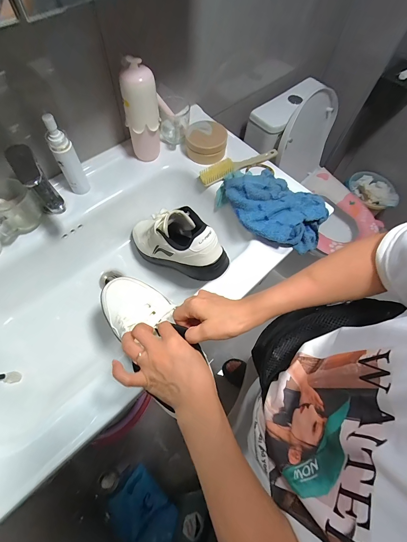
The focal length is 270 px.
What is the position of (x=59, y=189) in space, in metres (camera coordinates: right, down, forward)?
(-0.330, -0.188, 0.609)

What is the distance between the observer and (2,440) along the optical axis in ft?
1.384

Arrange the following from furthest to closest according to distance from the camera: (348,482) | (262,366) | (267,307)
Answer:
(262,366) → (267,307) → (348,482)

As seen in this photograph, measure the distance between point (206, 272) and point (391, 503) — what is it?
43.1 cm

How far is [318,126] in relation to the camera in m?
1.119

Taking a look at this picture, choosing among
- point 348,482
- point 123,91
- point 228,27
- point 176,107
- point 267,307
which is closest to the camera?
point 348,482

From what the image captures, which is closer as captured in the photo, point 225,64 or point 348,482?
point 348,482

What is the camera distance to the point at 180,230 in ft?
2.075

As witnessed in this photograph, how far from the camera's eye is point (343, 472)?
219 millimetres

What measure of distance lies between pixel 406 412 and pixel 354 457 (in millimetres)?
57

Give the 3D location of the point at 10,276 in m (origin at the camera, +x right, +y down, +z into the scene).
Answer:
(-0.416, 0.012, 0.574)

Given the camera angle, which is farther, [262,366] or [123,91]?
[123,91]

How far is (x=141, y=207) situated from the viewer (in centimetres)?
71.2

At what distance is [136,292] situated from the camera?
461 millimetres

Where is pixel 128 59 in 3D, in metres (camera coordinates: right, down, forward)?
(-0.146, -0.410, 0.515)

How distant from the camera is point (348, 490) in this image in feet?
0.671

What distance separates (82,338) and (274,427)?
485 mm

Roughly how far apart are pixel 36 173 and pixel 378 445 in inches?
22.91

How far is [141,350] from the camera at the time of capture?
32.5 cm

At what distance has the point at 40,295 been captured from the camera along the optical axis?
60.5 cm

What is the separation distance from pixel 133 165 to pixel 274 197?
0.364m

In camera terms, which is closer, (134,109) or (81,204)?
(134,109)

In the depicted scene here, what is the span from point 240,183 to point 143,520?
3.600ft
